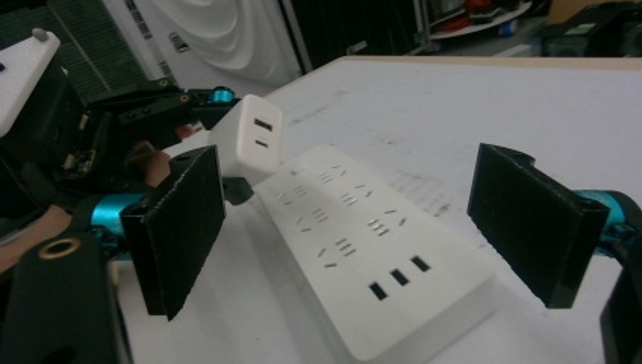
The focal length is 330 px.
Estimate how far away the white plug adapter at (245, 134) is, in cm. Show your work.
True size ≈ 4.7 cm
Edge pixels: (245, 96), (245, 178)
Size in pixels = 178 - 96 = 82 px
Distance from the camera = focal length * true size / size in pixels = 330 * 4.7 / 82 = 18.9 cm
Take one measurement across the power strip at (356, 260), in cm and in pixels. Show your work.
True size ≈ 8.4 cm
Edge pixels: (313, 290), (424, 214)
Size in pixels = sqrt((424 - 313)^2 + (290 - 214)^2) = 135 px
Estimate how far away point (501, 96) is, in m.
0.367
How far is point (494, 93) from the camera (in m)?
0.377
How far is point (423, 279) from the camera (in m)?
0.172
